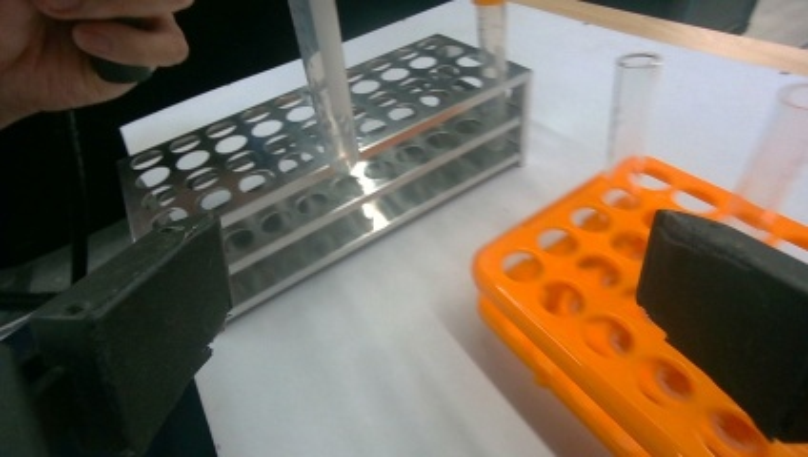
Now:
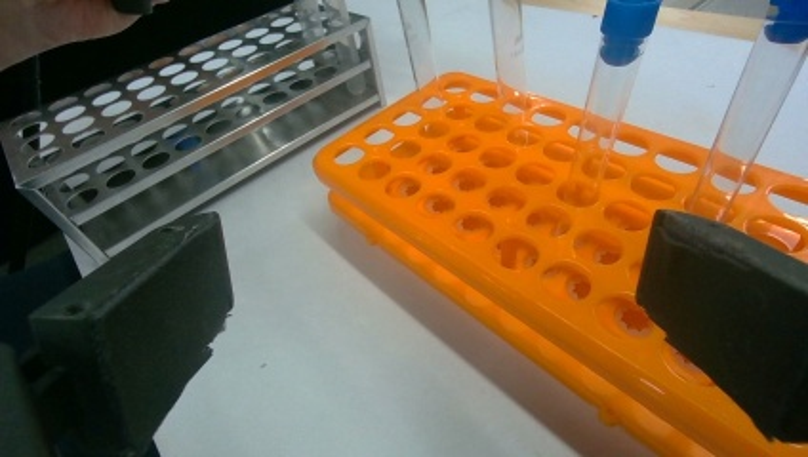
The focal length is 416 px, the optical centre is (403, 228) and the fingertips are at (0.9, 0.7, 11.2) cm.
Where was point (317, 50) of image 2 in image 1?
[459, 111]
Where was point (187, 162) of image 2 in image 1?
[310, 229]
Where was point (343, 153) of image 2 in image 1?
[509, 256]
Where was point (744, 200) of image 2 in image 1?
out of view
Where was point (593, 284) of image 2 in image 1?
out of view
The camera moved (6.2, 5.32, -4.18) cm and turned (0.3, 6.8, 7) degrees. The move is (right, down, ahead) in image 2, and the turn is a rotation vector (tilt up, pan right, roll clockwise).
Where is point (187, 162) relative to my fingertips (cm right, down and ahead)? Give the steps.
In image 1: (310, 229)
Lens distortion: small
With the camera's turn undone = (310, 229) rotated by (-0.3, -6.8, -7) degrees = (258, 246)
Parallax in y = 246 - 162 = 84 px
Pixels from centre = 246 - 228 = 18 px
Depth = (focal length * move down - pixels from centre * move ahead) / parallax = (416 * 5.32 - 18 * (-4.18)) / 84 = (2213.12 - (-75.24)) / 84 = 2288.36 / 84 = 27.2 cm
Right of the camera = (x - centre x) * depth / focal length = (187 - 403) * 27.2 / 416 = -14.1 cm
Down from the camera = (y - centre y) * depth / focal length = (162 - 228) * 27.2 / 416 = -4.3 cm
Offset = (right, down, depth) - fingertips = (-14.1, -4.3, 27.2) - (0.9, 0.7, 11.2) = (-15.0, -5.0, 16.0) cm
Would closing now pinch that exact spot? no
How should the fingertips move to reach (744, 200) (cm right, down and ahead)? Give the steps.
In image 1: out of view, so can't triangulate
Depth by eye: about 16.7 cm
Right of the camera: about 13.9 cm
Down from the camera: about -1.1 cm
Offset = (right, down, depth) - fingertips = (13.9, -1.1, 16.7) - (0.9, 0.7, 11.2) = (13.0, -1.8, 5.5) cm
Would closing now pinch that exact spot? no
